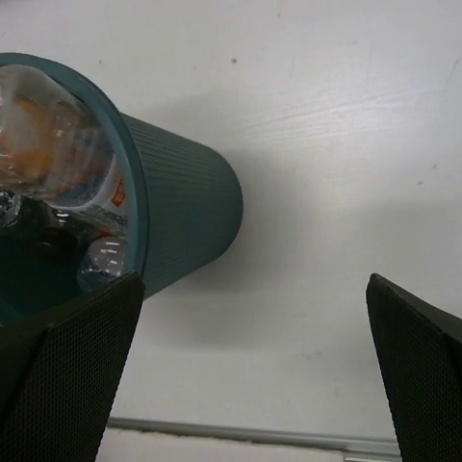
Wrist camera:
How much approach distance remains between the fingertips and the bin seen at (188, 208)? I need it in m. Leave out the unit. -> 0.143
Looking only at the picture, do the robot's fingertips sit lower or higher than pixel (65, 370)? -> higher
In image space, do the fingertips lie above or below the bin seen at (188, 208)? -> below
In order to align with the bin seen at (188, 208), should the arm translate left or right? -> left
